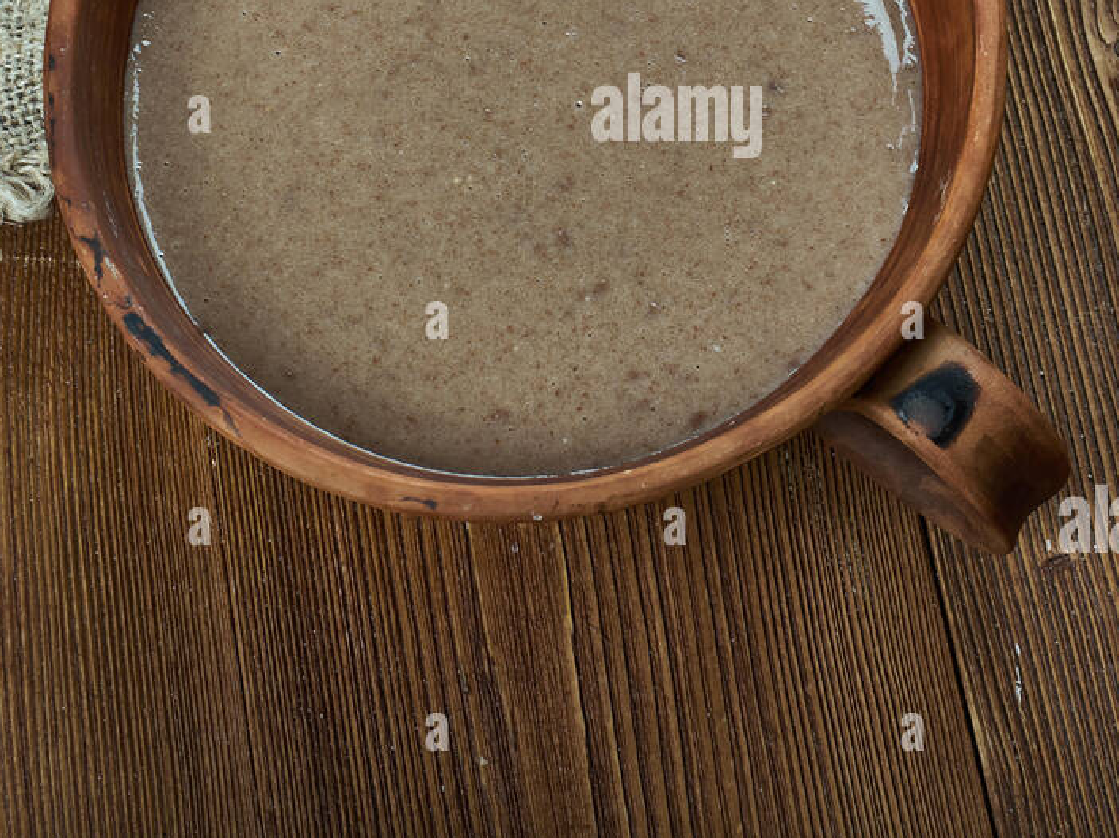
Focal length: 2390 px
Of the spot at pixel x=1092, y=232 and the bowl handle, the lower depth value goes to the bowl handle.
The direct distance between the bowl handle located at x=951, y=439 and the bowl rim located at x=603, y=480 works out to 5.2 cm.
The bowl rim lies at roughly 35.2 cm from the camera.
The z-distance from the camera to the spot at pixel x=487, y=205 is 37.2 cm.
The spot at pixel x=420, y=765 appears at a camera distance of 41.9 cm.
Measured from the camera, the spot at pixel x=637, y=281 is 37.0 cm away.
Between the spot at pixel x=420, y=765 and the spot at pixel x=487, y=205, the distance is 11.1 cm.
